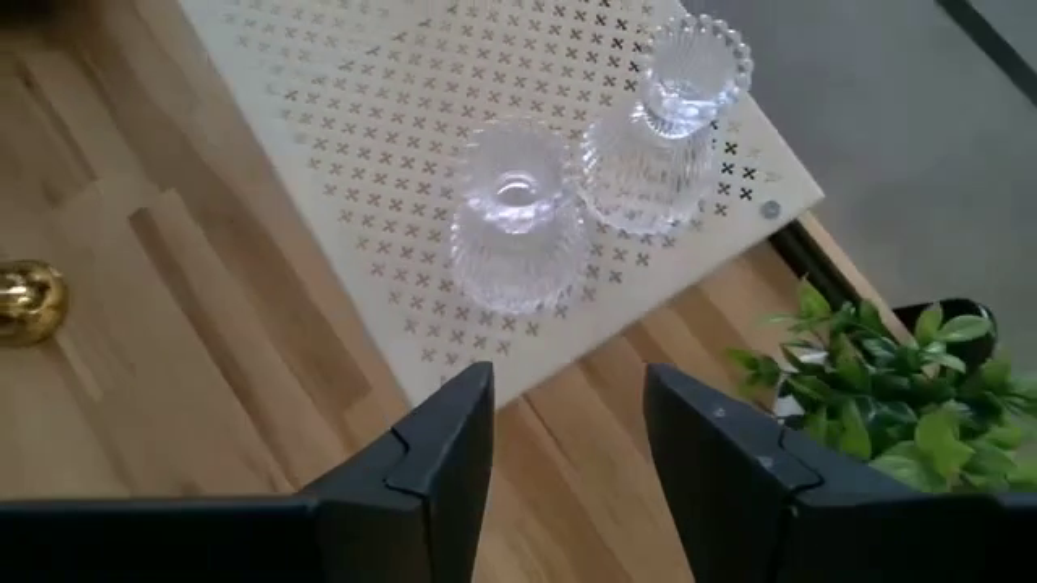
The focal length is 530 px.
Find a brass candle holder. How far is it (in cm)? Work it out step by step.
Location: (34, 290)
Edges: (34, 261), (34, 344)
Apparent span = 344 − 261 = 83 px
True span ≈ 6.4 cm
Depth = focal length × true span / apparent span = 530 × 6.4 / 83 = 40.9 cm
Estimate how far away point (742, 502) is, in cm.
6.8
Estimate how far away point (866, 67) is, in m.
1.37
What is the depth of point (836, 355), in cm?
32.3
